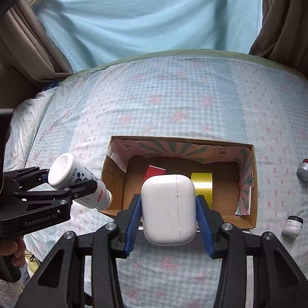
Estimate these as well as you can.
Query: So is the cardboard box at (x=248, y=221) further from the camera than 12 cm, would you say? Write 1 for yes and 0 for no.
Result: 1
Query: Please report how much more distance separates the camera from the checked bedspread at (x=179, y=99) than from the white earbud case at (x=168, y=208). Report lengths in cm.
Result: 35 cm
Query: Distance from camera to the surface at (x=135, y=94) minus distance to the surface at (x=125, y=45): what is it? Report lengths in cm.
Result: -25 cm
